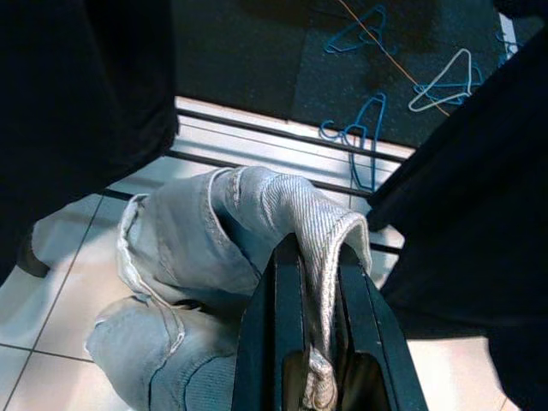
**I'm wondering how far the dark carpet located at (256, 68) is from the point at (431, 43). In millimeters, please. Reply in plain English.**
The direct distance between the point at (431, 43) and the dark carpet located at (256, 68) works out to 570 mm.

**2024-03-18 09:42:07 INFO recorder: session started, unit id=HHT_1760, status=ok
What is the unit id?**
The unit id is HHT_1760.

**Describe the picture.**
A dark gripper holds a pair of faded jeans above a white tiled floor, with hangers lying on a dark mat and black fabric on either side.

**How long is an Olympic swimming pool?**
50 metres

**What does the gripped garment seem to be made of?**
It seems to be made of denim.

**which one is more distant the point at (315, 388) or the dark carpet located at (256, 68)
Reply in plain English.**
Between the point at (315, 388) and the dark carpet located at (256, 68), the one lying at greater depth is the dark carpet located at (256, 68).

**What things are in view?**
There are light-coloured jeans, dark gripper jaws, several hangers, an orange cord, black fabric, a dark mat and a tiled floor.

